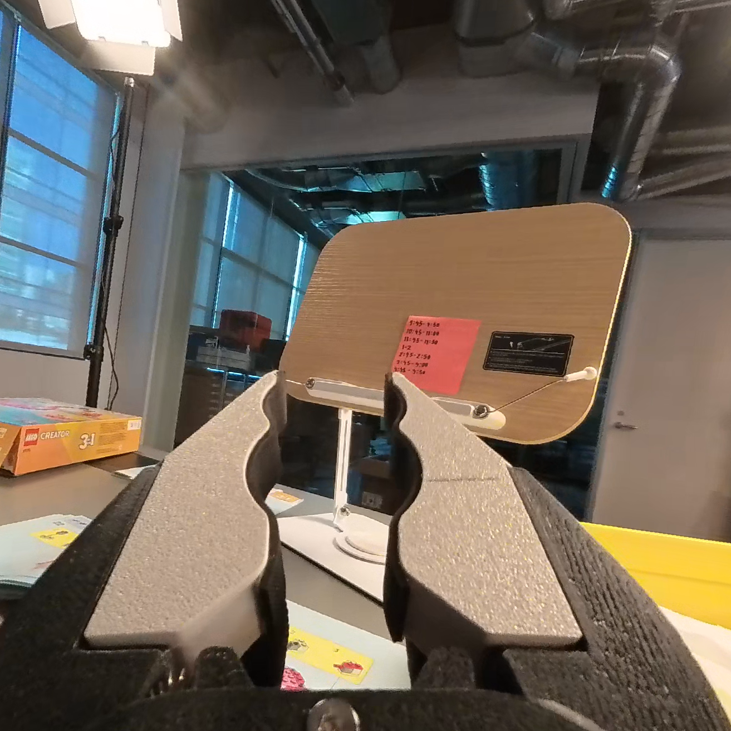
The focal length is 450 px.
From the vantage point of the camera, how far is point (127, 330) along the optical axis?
3581 mm

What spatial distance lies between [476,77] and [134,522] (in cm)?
339.8

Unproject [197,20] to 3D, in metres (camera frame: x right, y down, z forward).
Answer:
(-1.166, -2.316, 3.307)

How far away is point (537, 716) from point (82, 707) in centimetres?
5.5

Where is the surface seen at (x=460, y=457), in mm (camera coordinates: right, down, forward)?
(20, 21, 97)

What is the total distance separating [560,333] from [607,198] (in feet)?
11.655

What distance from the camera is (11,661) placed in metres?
0.053

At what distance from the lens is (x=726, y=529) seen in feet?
10.973

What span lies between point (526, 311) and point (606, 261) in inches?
2.94

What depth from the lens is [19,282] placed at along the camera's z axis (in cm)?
300.8

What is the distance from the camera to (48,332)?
125.86 inches

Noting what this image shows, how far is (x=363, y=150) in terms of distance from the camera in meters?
3.175

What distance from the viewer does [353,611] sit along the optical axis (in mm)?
320

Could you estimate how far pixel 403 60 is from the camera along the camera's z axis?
10.319 ft

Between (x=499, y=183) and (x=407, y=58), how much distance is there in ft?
4.572

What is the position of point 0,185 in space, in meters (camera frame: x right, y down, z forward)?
(-2.349, -1.124, 2.884)

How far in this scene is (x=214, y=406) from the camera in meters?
4.022
